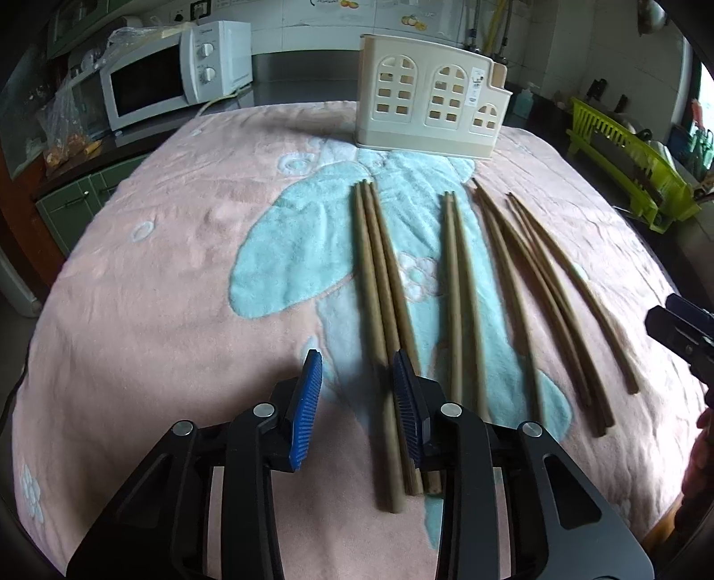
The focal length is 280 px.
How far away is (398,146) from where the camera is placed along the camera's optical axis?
0.988ft

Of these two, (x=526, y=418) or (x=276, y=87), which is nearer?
(x=526, y=418)

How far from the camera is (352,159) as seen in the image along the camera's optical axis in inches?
10.85

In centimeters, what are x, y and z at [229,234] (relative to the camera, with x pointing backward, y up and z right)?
(-18.7, 4.0, -9.7)

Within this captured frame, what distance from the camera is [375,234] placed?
0.639 feet

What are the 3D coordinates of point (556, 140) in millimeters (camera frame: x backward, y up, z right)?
(-640, 489, 651)

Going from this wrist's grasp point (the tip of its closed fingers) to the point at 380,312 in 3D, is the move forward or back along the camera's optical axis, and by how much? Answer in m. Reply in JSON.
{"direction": "forward", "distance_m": 0.026}

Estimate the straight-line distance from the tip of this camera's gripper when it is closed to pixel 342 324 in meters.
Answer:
0.026

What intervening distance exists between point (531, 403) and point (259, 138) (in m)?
0.399

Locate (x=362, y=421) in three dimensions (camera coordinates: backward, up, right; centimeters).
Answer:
(-11.8, -6.2, 0.1)

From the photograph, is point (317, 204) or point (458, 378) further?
point (317, 204)

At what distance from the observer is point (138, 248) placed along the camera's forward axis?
17.3cm

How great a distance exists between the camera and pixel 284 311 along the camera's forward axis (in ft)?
0.498

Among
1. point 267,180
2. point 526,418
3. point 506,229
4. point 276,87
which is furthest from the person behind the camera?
point 276,87

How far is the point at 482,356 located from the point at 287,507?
12.5cm

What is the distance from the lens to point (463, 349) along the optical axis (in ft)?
0.475

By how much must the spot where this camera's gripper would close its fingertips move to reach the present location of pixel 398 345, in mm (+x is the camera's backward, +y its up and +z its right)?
(-13, 5, 21)

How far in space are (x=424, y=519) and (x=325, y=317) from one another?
118 mm

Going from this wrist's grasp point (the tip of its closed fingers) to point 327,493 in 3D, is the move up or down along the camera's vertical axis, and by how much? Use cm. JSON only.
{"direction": "down", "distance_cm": 5.4}

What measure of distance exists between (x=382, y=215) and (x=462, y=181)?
125mm

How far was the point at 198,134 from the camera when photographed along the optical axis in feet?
1.113

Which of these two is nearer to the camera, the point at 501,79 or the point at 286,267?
the point at 286,267

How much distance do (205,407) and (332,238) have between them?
13.7cm

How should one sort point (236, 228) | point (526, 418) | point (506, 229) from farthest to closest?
point (506, 229) → point (236, 228) → point (526, 418)

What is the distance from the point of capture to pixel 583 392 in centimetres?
12.6

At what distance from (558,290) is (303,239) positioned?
0.658ft

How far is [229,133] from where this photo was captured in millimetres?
329
